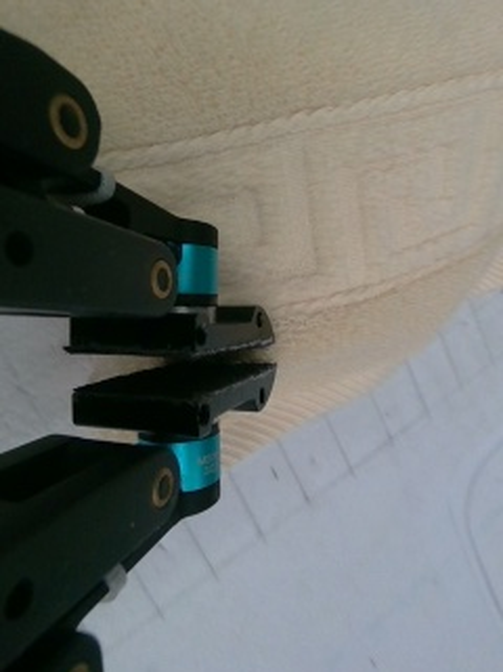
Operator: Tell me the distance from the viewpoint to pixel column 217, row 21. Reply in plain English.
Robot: Judging by eye, pixel column 217, row 21 is 5 inches from the camera.
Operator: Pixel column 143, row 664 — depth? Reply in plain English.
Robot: The camera is separated from pixel column 143, row 664 by 6 inches.
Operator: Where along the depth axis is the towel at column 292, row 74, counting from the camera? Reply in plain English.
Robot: From the viewpoint of this photo, the towel at column 292, row 74 is 5 inches away.
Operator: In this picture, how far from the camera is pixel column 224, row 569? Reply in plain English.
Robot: Along the camera's viewing axis, pixel column 224, row 569 is 6 inches out.
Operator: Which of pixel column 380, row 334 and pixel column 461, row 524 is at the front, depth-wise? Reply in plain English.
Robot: Looking at pixel column 380, row 334 and pixel column 461, row 524, the camera sits closer to pixel column 380, row 334.
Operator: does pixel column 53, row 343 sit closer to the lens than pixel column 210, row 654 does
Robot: Yes.
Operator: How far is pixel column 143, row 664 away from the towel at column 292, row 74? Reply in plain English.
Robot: The segment joining pixel column 143, row 664 and the towel at column 292, row 74 has a length of 7 inches.
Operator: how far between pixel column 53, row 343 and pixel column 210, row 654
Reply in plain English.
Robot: The actual distance between pixel column 53, row 343 and pixel column 210, row 654 is close to 4 inches.
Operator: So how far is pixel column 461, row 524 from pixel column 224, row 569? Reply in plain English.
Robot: Measured point to point, pixel column 461, row 524 and pixel column 224, row 569 are 4 inches apart.
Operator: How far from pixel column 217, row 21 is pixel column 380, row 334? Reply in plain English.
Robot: Between pixel column 380, row 334 and pixel column 217, row 21, the distance is 4 inches.
